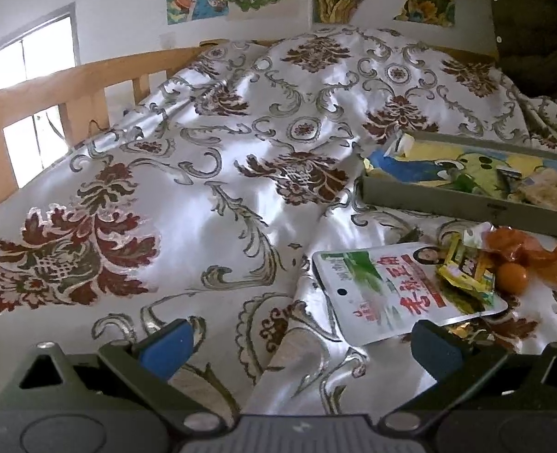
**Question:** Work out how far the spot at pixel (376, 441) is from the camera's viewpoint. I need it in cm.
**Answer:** about 5.1 centimeters

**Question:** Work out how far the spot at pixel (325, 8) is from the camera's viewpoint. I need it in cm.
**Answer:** about 103.4 centimeters

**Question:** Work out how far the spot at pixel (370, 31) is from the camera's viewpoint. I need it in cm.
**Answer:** about 80.0 centimeters

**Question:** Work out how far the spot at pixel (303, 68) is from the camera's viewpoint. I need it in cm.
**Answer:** about 70.7 centimeters

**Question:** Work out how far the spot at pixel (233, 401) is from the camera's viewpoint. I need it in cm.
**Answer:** about 17.5 centimeters

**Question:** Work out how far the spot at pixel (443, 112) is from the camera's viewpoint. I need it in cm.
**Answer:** about 63.6 centimeters

